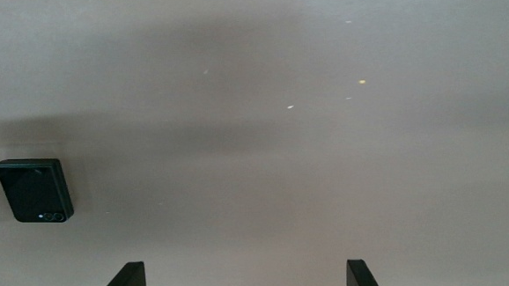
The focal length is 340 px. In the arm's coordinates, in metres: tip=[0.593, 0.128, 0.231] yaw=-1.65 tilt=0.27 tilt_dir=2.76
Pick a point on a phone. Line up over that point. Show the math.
Phone: pixel (33, 189)
Spot straight below the gripper: (273, 121)
Gap right in the picture ≈ -0.291 m
Gap up in the picture ≈ -0.083 m
Picture right, in the arm's axes = (cos(yaw), sin(yaw)) = (cos(-1.65), sin(-1.65)) = (-0.079, -0.997)
Picture up, in the arm's axes = (-sin(yaw), cos(yaw)) = (0.997, -0.079)
Move = gap right × picture right + gap up × picture up = -0.291 × (-0.079, -0.997) + (-0.083) × (0.997, -0.079) = (-0.060, 0.297) m
New position = tip + move = (0.593, 0.128) + (-0.060, 0.297) = (0.533, 0.425) m
Length of the move = √((-0.060)² + 0.297²) = 0.303 m
Already lined up (within 0.02 m)? 0.303 ≥ 0.02, so no
